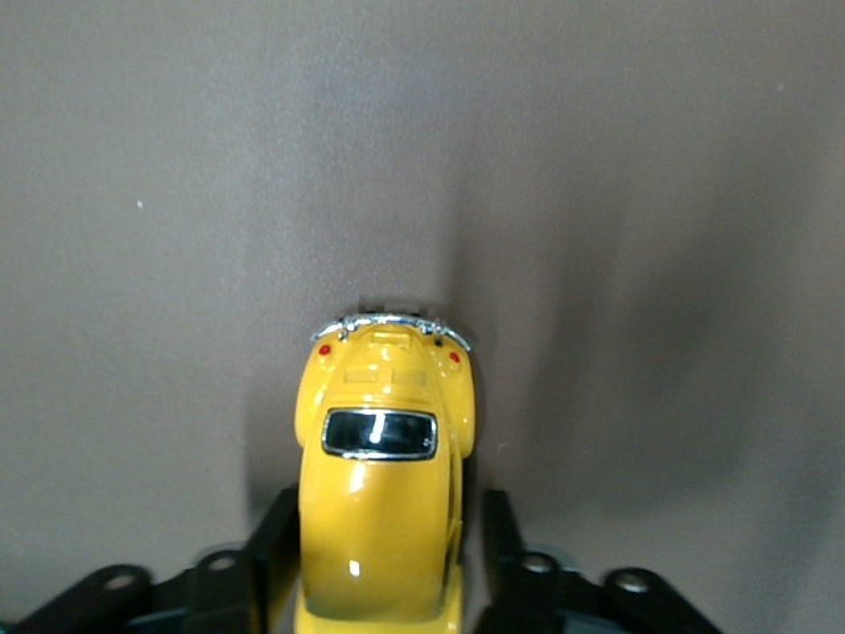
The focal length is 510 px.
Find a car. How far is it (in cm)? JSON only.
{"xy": [382, 449], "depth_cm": 11.8}
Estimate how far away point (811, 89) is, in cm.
12.6
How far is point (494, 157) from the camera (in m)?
0.13
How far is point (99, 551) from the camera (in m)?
0.16
